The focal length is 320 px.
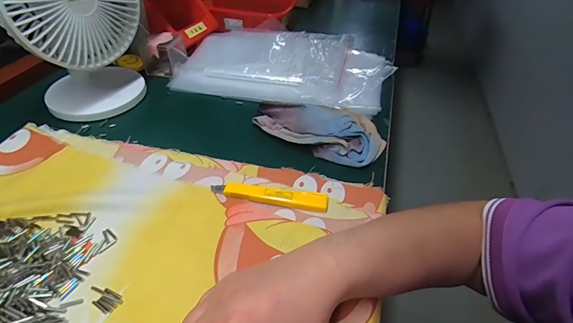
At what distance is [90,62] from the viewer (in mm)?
418

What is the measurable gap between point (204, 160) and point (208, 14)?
37.3 centimetres

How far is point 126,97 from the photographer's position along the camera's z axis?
1.566 feet

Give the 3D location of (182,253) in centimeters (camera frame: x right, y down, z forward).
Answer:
(-9.7, 8.5, 30.0)

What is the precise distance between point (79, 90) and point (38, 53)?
4.81 inches

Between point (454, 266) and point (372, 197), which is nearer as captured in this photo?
point (454, 266)

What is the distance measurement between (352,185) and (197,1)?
48.0cm

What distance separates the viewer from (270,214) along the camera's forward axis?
1.111 ft

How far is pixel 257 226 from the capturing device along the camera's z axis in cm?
32.8

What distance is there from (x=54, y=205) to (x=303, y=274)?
0.281 metres

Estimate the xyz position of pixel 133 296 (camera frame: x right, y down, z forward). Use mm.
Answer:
(-130, 114, 272)

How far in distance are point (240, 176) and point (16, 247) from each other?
221mm

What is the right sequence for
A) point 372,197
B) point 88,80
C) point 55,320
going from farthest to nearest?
point 88,80 → point 372,197 → point 55,320

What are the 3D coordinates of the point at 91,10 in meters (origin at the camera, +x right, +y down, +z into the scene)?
(-0.241, -0.187, 0.399)

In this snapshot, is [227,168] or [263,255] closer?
[263,255]

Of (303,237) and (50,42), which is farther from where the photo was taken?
(50,42)

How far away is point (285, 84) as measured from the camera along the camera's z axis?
1.730ft

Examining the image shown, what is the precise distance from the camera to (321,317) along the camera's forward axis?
0.705 feet

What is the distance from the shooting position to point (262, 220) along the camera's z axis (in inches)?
13.13

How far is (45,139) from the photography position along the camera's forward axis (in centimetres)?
40.6

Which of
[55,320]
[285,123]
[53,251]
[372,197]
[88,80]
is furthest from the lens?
[88,80]

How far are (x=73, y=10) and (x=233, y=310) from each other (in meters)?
0.394

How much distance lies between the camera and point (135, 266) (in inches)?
11.44
